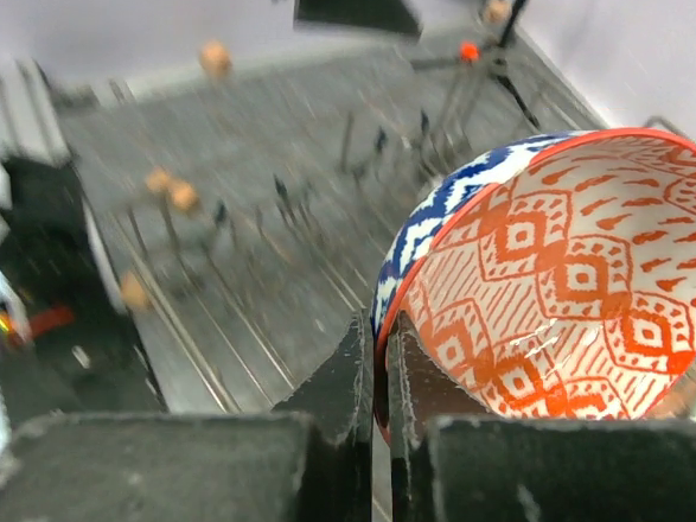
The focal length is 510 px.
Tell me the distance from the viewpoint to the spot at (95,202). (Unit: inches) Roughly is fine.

Approx. 23 inches

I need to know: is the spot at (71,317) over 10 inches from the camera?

Yes

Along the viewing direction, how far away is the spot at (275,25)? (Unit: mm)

Approx. 769 millimetres

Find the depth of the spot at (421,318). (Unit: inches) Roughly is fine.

Approx. 7 inches

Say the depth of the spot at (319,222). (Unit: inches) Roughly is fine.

Approx. 24 inches

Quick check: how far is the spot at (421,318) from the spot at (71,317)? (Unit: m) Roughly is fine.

Approx. 0.43 metres

